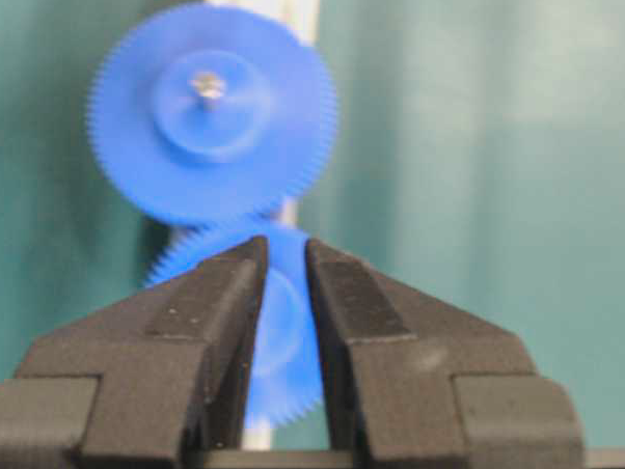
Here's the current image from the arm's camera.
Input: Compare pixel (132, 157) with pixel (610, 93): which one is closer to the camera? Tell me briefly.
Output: Pixel (132, 157), I think.
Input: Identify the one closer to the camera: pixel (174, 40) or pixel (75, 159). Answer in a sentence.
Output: Pretty sure it's pixel (174, 40).
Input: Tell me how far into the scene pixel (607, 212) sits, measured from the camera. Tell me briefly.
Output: 34.6cm from the camera.
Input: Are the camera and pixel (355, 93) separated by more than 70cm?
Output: no
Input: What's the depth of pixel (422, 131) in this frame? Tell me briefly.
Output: 35.7cm, roughly.
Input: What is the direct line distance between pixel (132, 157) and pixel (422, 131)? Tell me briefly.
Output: 15.7cm or so.
